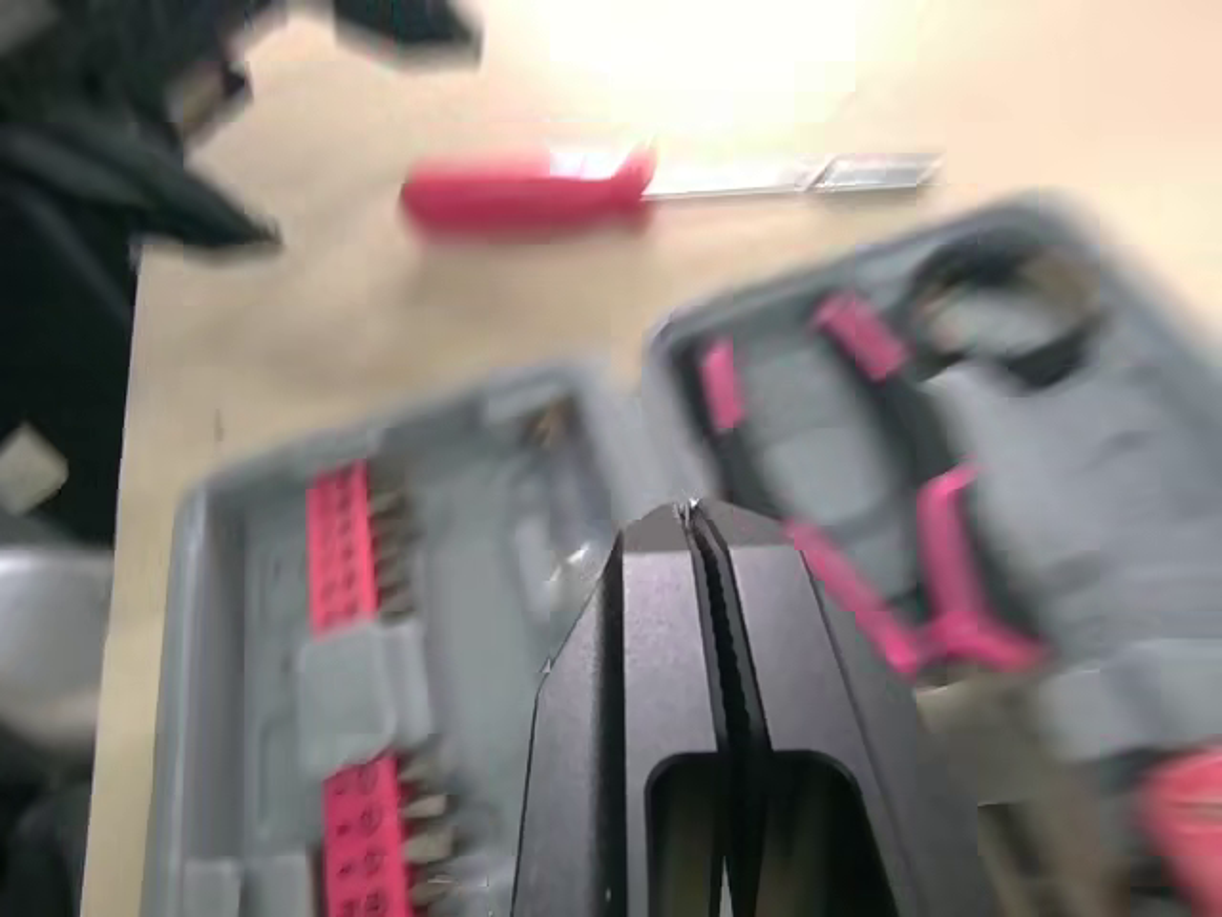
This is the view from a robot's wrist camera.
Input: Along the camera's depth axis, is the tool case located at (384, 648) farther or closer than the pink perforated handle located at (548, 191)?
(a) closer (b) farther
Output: (a)
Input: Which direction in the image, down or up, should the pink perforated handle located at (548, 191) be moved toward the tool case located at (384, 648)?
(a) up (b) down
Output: (b)
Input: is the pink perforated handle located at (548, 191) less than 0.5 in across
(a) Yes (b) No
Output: (b)
